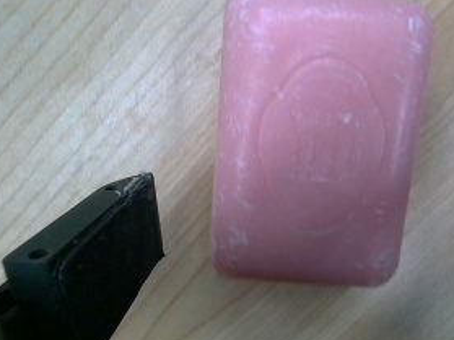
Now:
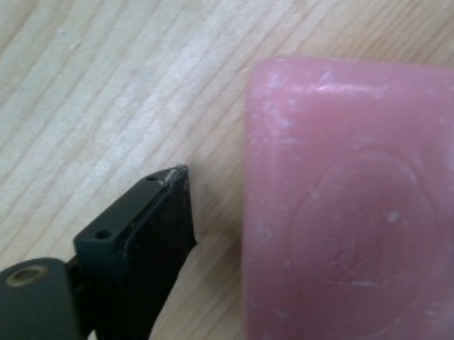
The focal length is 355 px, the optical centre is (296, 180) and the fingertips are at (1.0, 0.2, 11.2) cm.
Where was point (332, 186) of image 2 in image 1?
[295, 87]
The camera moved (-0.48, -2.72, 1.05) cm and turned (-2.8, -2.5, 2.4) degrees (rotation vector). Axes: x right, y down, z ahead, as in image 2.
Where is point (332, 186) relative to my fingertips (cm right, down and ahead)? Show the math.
In image 1: (295, 87)
Lens distortion: small
With the camera's turn undone = (295, 87) rotated by (2.8, 2.5, -2.4) degrees = (306, 68)
Disparity in y = 68 − 186 = -118 px
Pixels from centre = 68 − 180 = -112 px
Depth = (focal length × move down − pixels from centre × move ahead) ÷ disparity = (355 × (-2.72) − (-112) × 1.05) ÷ (-118) = (-965.6 − (-117.6)) ÷ (-118) = -848 ÷ (-118) = 7.2 cm
Right of the camera = (x − centre x) × depth ÷ focal length = (332 − 296) × 7.2 ÷ 355 = 0.7 cm
Down from the camera = (y − centre y) × depth ÷ focal length = (186 − 180) × 7.2 ÷ 355 = 0.1 cm
Offset = (right, down, depth) − fingertips = (0.7, 0.1, 7.2) − (1.0, 0.2, 11.2) = (-0.3, -0.1, -4.0) cm
Would closing now pinch that exact spot? maybe
